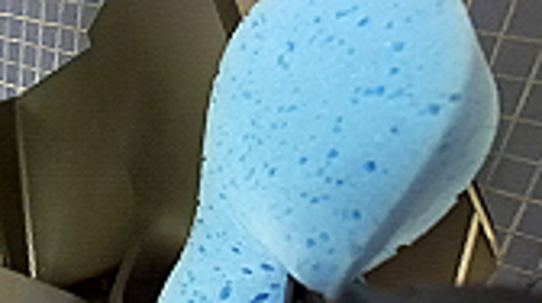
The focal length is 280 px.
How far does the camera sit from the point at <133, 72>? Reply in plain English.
0.237 m from the camera.
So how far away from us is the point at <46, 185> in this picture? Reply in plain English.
The depth is 0.317 m.
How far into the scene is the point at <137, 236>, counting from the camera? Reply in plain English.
Somewhere near 0.215 m.
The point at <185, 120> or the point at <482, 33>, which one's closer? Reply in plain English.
Going with the point at <185, 120>.
